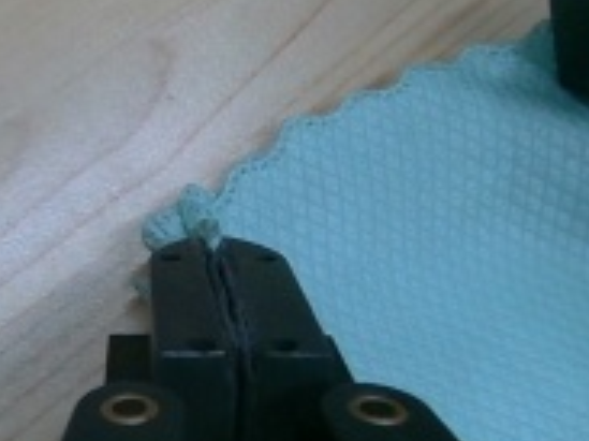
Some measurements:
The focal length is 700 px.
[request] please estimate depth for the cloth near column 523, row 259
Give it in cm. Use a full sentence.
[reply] The cloth near column 523, row 259 is at a depth of 12.6 cm.
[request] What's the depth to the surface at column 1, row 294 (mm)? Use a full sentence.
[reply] In camera coordinates, the surface at column 1, row 294 has a depth of 104 mm.
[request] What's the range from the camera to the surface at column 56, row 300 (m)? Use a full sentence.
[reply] The surface at column 56, row 300 lies at roughly 0.107 m from the camera.
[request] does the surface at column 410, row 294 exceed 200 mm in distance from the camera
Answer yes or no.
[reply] no
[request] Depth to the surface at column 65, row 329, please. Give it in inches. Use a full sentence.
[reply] In camera coordinates, the surface at column 65, row 329 has a depth of 4.2 in.
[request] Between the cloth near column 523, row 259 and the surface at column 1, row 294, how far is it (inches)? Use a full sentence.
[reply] Taking depth into account, the surface at column 1, row 294 and the cloth near column 523, row 259 are 3.4 in apart.
